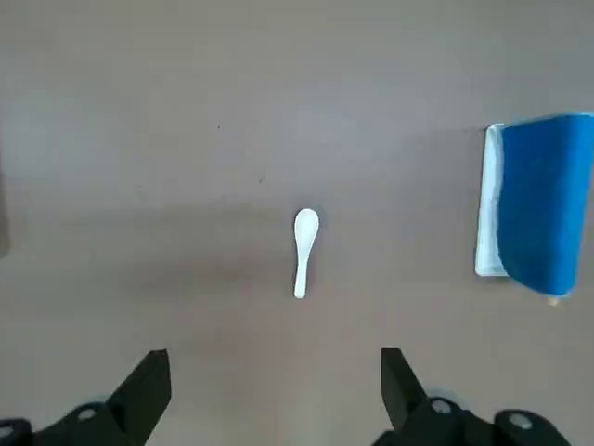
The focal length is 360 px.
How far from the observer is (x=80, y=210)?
0.55m

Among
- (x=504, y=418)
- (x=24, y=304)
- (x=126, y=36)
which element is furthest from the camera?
(x=24, y=304)

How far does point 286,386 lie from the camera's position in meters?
0.60

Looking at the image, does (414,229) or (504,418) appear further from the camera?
(414,229)

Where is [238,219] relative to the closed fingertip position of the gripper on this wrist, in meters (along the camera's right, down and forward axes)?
(-0.085, -0.062, 0.401)

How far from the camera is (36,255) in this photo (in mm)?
560

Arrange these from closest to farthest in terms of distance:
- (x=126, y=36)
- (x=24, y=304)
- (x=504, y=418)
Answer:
(x=504, y=418) → (x=126, y=36) → (x=24, y=304)

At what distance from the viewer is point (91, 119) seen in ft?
1.73

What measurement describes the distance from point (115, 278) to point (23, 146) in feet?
0.78

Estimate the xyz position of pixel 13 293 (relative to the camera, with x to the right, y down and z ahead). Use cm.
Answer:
(-45.5, 10.9, 57.0)

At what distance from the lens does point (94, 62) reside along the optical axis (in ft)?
1.69

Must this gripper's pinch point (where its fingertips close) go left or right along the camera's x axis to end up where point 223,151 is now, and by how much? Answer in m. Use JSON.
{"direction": "left", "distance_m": 0.104}

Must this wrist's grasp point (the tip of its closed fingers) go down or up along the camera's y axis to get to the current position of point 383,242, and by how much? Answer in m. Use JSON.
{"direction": "up", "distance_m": 0.027}

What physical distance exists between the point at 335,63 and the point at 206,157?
0.771 feet

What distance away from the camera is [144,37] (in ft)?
1.68

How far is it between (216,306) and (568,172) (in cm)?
52.1

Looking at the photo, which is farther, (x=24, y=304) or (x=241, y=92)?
(x=24, y=304)

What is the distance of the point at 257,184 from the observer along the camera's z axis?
0.55m

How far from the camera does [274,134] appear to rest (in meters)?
0.54

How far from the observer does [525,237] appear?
0.51 meters

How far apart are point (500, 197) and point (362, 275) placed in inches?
9.71

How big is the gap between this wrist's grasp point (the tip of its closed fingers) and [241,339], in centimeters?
46.2

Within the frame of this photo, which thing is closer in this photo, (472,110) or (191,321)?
(472,110)

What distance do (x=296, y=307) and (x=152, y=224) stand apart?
26.1 cm

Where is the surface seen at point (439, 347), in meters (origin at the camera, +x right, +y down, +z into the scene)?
(0.236, 0.206, 0.599)

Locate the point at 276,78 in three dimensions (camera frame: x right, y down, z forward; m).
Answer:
(-0.032, -0.213, 0.524)

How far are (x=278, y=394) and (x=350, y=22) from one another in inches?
23.44
